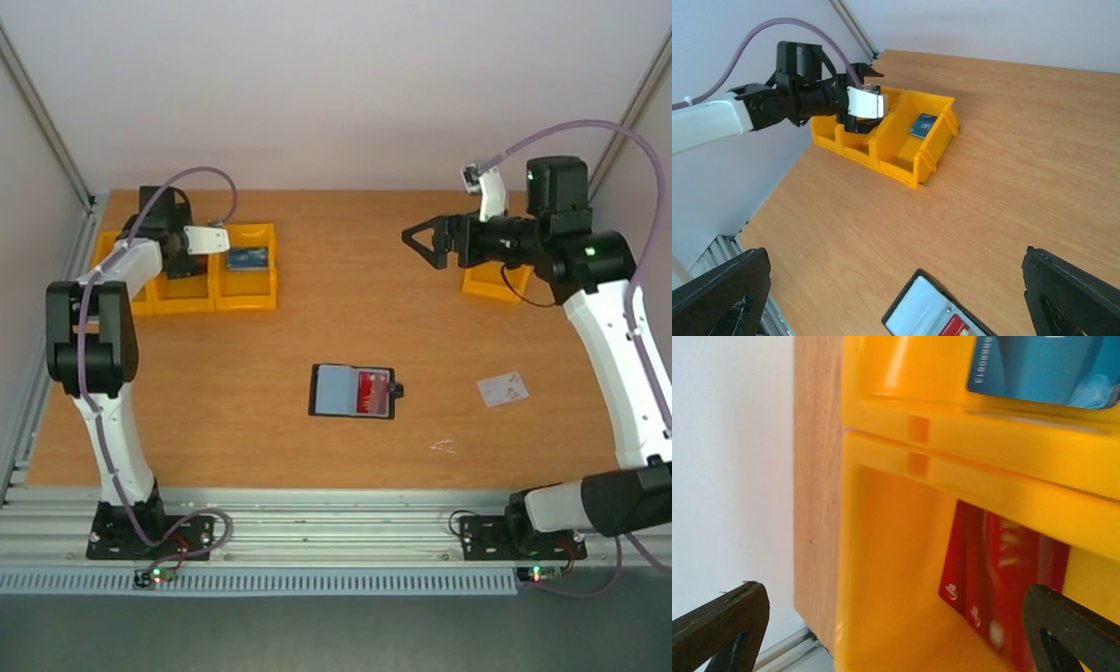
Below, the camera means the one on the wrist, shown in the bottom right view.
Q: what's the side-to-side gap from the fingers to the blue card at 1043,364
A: right: 5.4 centimeters
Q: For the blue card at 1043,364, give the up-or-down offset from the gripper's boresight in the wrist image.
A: up: 7.4 centimeters
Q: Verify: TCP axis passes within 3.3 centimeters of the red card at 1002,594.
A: no
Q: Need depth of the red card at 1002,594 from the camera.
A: about 13.9 centimeters
